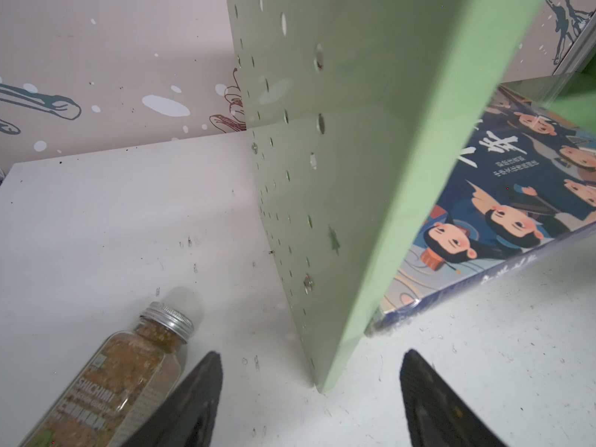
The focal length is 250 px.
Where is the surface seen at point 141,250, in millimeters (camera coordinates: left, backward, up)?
(178, -299, -29)

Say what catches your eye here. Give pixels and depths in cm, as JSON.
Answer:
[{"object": "cartoon book", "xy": [527, 201], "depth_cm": 13.7}, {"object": "spice bottle", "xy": [124, 372], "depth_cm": 17.7}]

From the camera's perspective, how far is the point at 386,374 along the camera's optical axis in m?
0.220

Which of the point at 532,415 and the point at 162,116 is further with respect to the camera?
the point at 162,116

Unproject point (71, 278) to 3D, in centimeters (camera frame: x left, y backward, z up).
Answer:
(23.7, -27.7, -5.3)

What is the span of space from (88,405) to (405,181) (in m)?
0.223

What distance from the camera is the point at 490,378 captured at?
218 mm

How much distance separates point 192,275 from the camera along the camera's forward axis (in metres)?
0.279

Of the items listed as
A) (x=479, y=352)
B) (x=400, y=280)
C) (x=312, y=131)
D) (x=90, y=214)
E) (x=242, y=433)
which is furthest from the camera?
(x=90, y=214)

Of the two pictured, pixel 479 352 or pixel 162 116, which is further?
pixel 162 116

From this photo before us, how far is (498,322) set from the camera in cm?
24.8

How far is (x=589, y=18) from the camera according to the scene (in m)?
0.532

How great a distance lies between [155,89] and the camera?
0.395 meters

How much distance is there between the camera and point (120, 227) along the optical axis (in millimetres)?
319

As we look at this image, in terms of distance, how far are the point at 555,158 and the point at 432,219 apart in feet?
0.395

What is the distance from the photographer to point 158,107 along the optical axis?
0.413 metres

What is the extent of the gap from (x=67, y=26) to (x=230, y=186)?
0.867ft

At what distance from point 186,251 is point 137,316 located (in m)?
0.076
